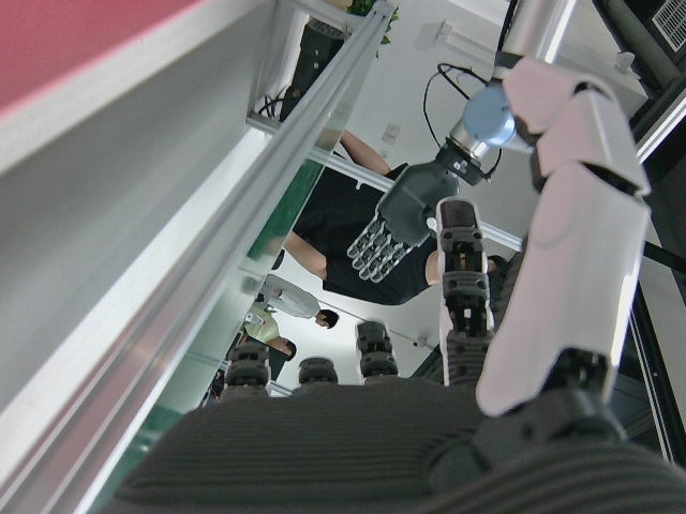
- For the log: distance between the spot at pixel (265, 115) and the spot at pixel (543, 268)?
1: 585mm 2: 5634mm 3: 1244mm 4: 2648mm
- 3: 1244mm
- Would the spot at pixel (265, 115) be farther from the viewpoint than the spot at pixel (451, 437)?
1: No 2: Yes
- 2: Yes
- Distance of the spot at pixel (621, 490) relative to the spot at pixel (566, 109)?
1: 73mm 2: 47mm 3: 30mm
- 1: 73mm
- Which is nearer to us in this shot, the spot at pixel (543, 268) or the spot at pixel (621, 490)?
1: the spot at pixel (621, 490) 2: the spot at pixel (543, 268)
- 1: the spot at pixel (621, 490)
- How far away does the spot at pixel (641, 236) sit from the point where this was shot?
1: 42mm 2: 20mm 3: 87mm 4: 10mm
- 3: 87mm
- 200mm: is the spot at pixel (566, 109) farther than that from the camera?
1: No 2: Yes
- 1: No
